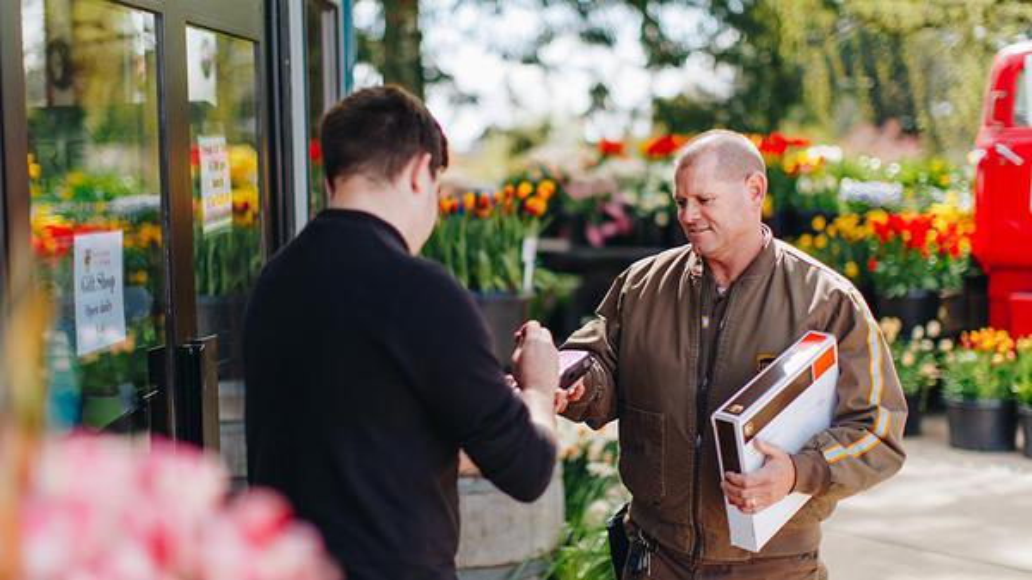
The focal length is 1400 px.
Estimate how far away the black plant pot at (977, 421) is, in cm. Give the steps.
Edge pixels: (947, 423), (1017, 423)
True size: about 37.8 cm
Size in pixels = 1017 - 947 = 70 px
Distance from the camera = focal length * true size / size in pixels = 1400 * 37.8 / 70 = 756.0 cm
